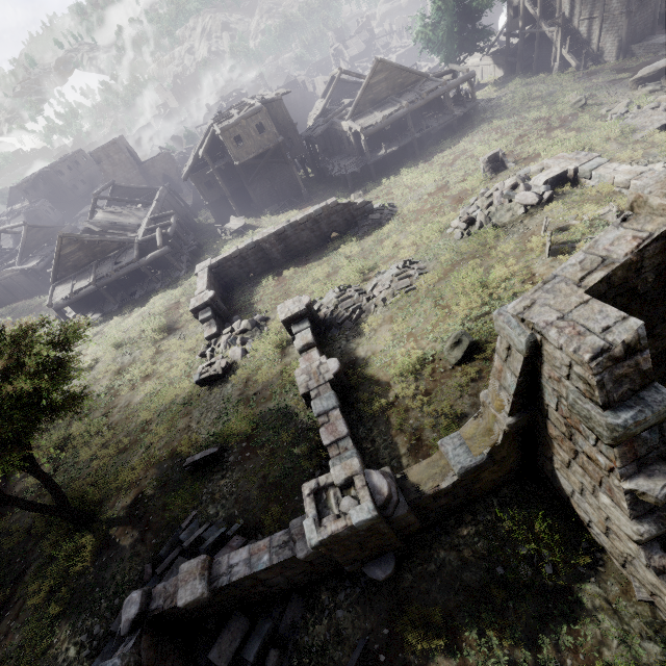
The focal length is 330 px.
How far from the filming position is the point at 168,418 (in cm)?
1503

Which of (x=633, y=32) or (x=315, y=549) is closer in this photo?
(x=315, y=549)

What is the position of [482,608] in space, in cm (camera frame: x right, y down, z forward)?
(285, 525, 635)

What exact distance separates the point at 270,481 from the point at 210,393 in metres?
6.19

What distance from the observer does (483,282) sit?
42.3 ft

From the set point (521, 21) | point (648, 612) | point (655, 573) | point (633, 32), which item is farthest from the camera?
point (521, 21)

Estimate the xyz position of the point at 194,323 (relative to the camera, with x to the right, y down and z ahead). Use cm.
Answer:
(-905, -64, 2170)

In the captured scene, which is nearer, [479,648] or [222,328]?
[479,648]

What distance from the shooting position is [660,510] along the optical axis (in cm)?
473

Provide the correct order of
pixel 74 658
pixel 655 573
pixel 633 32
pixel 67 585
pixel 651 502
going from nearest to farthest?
pixel 651 502, pixel 655 573, pixel 74 658, pixel 67 585, pixel 633 32

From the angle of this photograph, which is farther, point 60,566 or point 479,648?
point 60,566

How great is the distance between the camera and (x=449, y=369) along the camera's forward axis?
10.8 meters

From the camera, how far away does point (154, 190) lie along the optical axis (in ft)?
128

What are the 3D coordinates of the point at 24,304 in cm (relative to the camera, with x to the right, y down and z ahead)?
(-3399, -315, 3669)

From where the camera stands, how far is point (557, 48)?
32469 mm

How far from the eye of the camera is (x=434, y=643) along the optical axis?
20.2ft

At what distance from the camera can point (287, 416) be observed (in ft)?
41.7

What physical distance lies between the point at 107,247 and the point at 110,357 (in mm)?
13197

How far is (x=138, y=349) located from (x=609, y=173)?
83.7ft

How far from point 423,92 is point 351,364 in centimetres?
2790

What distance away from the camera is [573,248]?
11.7 meters

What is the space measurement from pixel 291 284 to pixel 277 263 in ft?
11.2

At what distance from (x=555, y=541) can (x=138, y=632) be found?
8161mm
